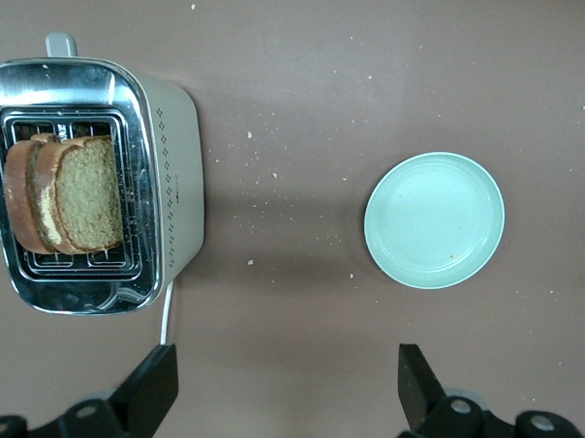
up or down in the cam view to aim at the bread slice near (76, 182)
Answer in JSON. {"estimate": "up"}
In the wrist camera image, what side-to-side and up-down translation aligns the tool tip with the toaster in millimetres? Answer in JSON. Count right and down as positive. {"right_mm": -210, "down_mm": -149}
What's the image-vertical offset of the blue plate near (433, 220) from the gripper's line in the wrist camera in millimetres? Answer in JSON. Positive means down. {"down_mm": -13}
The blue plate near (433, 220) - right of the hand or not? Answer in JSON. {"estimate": true}
